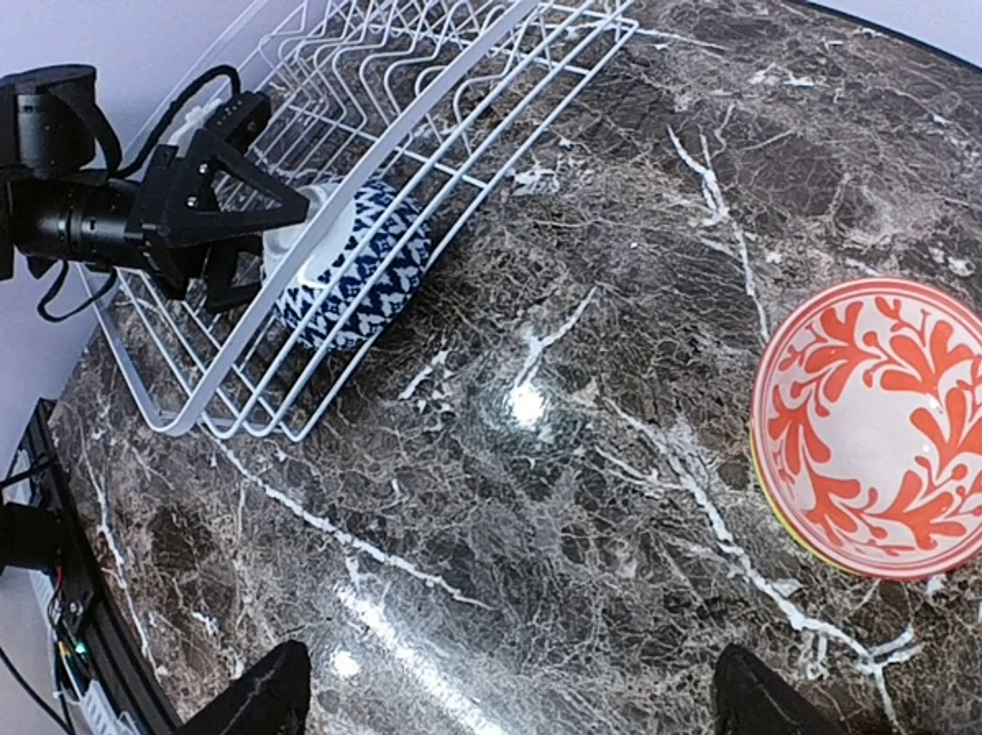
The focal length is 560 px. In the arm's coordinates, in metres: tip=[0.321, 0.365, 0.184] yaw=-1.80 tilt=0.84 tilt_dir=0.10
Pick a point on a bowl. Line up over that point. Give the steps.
Bowl: at (892, 438)
Where the gripper would land: (638, 619)
Offset right in the picture ≈ 0.122 m
Offset up in the picture ≈ 0.066 m
Picture right, in the arm's axes = (cos(yaw), sin(yaw)) = (cos(-1.80), sin(-1.80)) = (-0.227, -0.974)
Picture up, in the arm's axes = (-sin(yaw), cos(yaw)) = (0.974, -0.227)
Move = offset right × picture right + offset up × picture up = 0.122 × (-0.227, -0.974) + 0.066 × (0.974, -0.227) = (0.037, -0.134) m
Target = tip + move = (0.321, 0.365) + (0.037, -0.134) = (0.358, 0.231) m
Length of the move = √(0.037² + (-0.134)²) = 0.139 m
Lined up to begin with (within 0.02 m)? 0.139 ≥ 0.02, so no
